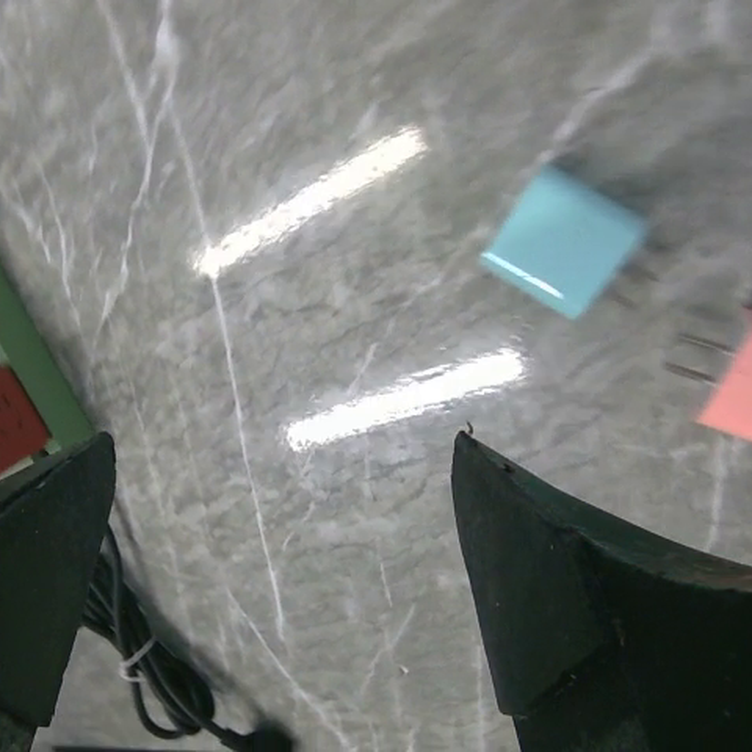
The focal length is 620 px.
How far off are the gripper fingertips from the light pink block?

Approximately 17 cm

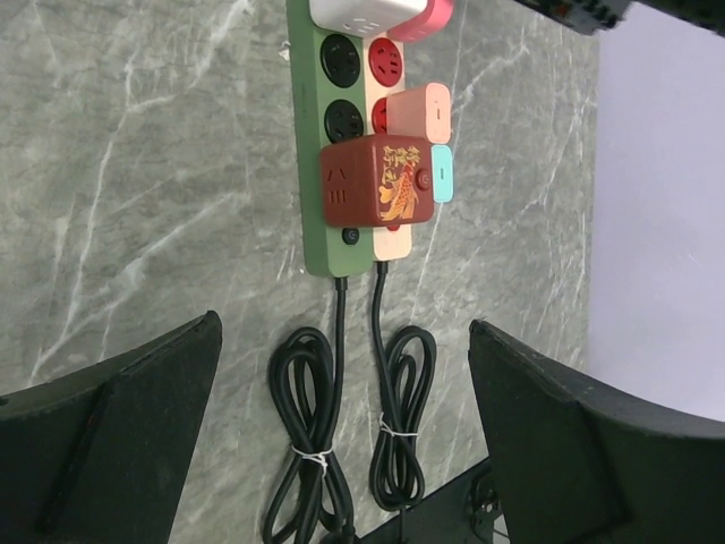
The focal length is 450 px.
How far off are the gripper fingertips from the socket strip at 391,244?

Approximately 22 cm

